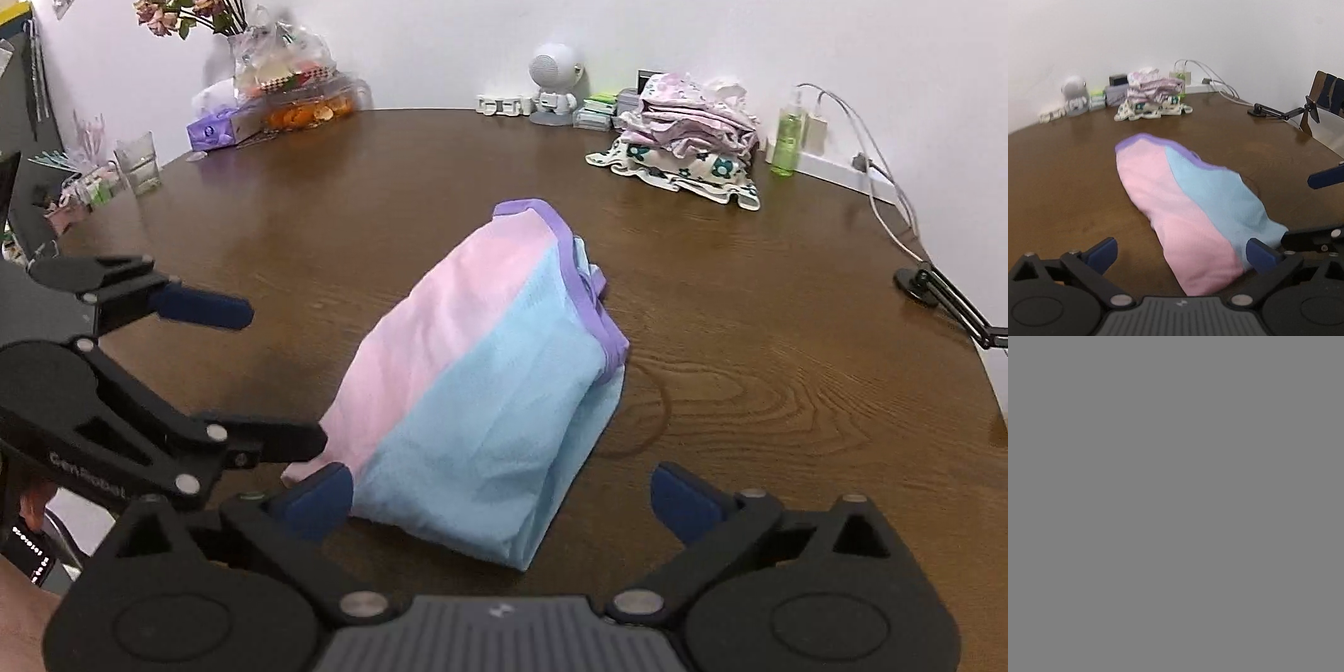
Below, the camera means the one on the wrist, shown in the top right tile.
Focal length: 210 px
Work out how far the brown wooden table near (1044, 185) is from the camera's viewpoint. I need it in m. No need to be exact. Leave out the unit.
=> 0.31
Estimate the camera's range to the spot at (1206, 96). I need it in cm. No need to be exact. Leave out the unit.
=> 71
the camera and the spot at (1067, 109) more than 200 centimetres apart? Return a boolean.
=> False
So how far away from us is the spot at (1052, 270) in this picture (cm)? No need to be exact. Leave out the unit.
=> 7
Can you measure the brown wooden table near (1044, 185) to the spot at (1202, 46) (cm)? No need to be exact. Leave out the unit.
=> 74
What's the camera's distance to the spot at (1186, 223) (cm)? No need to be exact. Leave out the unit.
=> 21
